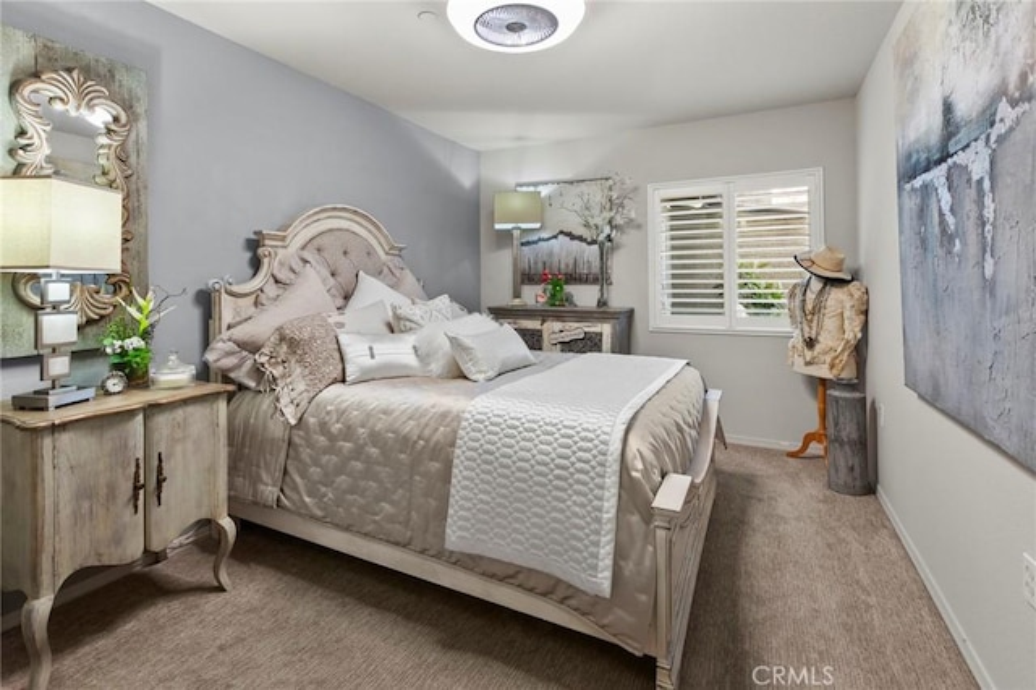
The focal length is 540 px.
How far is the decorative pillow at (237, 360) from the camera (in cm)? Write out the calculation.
Opposite edges: (204, 352), (265, 385)
True size ≈ 34.2 cm
Size in the image = sqrt((265 - 204)^2 + (385 - 352)^2) = 69 px
Depth = focal length * true size / size in the image = 540 * 34.2 / 69 = 267.7 cm
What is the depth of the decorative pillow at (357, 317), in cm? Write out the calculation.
Opposite edges: (332, 327), (390, 310)
True size ≈ 33.2 cm
Size in the image = sqrt((390 - 332)^2 + (327 - 310)^2) = 60 px
Depth = focal length * true size / size in the image = 540 * 33.2 / 60 = 298.8 cm
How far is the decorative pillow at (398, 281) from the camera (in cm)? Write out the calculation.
Opposite edges: (379, 268), (428, 298)
True size ≈ 40.3 cm
Size in the image = sqrt((428 - 379)^2 + (298 - 268)^2) = 57 px
Depth = focal length * true size / size in the image = 540 * 40.3 / 57 = 381.8 cm
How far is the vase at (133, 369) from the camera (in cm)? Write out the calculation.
Opposite edges: (110, 369), (150, 369)
True size ≈ 16.5 cm
Size in the image = 150 - 110 = 40 px
Depth = focal length * true size / size in the image = 540 * 16.5 / 40 = 222.8 cm
